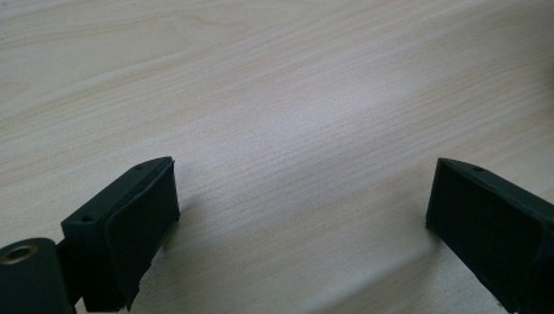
**distance from camera to the point at x=444, y=127?
A. 0.117 metres B. 0.222 metres C. 0.419 metres D. 0.793 metres**
A

**Is the point at x=248, y=224 nearer than 0.08 metres to the camera or not?
A. Yes B. No**
B

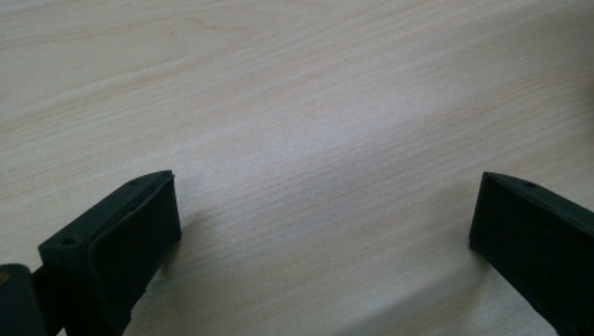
**distance from camera to the point at x=456, y=93?
A. 0.257 metres B. 0.123 metres C. 0.178 metres D. 0.085 metres**
B

**Is the point at x=101, y=151 nearer than 0.052 metres to the camera or not?
A. No B. Yes**
A

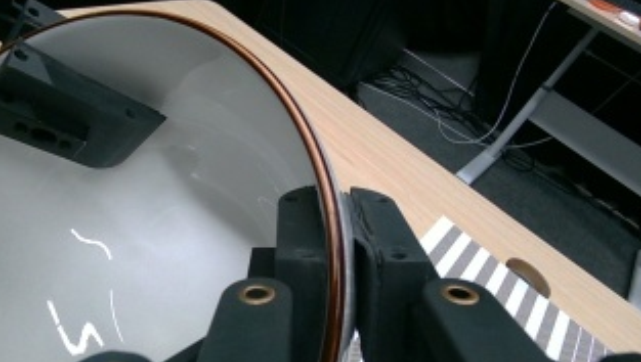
**distance from camera to the point at x=44, y=215?
A. 0.253 metres B. 0.129 metres**
B

**Is the point at x=549, y=285 nearer than 0.6 metres to the camera or not?
A. Yes B. No**
A

